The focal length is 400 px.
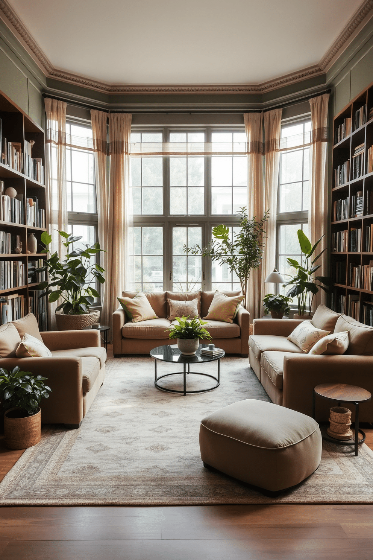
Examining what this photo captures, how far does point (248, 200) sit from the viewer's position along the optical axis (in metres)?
6.47

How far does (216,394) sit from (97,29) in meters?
4.41

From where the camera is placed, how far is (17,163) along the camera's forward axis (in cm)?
452

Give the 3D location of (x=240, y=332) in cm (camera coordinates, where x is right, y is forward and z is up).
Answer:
(76, 561, -73)

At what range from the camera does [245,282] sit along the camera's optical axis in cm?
627

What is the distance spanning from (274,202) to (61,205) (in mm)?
3262

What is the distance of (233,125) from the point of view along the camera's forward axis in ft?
21.6

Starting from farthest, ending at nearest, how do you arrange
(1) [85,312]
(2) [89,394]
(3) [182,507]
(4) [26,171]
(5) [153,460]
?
(1) [85,312], (4) [26,171], (2) [89,394], (5) [153,460], (3) [182,507]

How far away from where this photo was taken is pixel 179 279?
6.76m

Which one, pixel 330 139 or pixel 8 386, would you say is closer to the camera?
pixel 8 386

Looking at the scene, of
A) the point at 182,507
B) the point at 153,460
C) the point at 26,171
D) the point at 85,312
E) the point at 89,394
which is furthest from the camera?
the point at 85,312

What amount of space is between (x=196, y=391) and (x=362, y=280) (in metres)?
2.21

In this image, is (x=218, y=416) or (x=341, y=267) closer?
(x=218, y=416)

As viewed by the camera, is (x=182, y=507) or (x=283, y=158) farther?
(x=283, y=158)

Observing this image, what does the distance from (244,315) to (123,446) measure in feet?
9.55

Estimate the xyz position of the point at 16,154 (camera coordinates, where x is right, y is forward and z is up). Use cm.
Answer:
(-190, 448, 140)

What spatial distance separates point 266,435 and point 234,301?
347cm

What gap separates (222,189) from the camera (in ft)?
22.0

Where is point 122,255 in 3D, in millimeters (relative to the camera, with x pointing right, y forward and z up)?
(-1023, 6457, 389)

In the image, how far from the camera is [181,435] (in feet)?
10.6

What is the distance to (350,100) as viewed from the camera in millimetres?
4938

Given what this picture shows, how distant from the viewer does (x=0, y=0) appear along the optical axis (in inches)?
158

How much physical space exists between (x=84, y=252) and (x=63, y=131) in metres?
1.92
